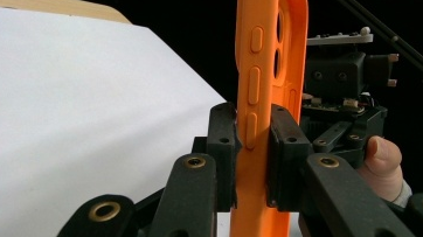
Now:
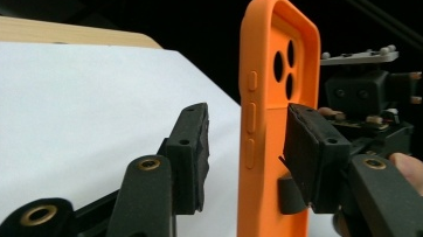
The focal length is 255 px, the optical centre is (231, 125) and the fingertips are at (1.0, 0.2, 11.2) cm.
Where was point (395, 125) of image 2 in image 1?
[371, 109]
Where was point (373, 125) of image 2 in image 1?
[350, 109]
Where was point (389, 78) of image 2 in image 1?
[366, 60]
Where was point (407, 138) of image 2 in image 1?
[382, 121]
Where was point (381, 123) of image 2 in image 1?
[357, 106]
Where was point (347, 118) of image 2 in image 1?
[323, 102]
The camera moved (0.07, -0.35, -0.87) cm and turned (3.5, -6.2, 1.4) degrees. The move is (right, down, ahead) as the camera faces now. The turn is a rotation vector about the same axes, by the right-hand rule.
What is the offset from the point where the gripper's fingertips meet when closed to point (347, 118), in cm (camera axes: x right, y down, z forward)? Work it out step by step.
Match in image 1: (323, 102)
Lens distortion: small
With the camera's turn undone = (323, 102) rotated by (-3.5, 6.2, -1.4) degrees = (355, 114)
Parallax in x = 355 - 347 = 8 px, too small to triangulate
Depth by eye ≈ 21.5 cm
Right of the camera = (x - centre x) × depth / focal length = (347 - 231) × 21.5 / 255 = 9.8 cm
Down from the camera = (y - centre y) × depth / focal length = (118 - 125) × 21.5 / 255 = -0.6 cm
From the fingertips = (right, down, depth) - fingertips = (9.8, -0.6, 21.5) - (1.0, 0.2, 11.2) = (8.8, -0.8, 10.3) cm
Between the fingers? no
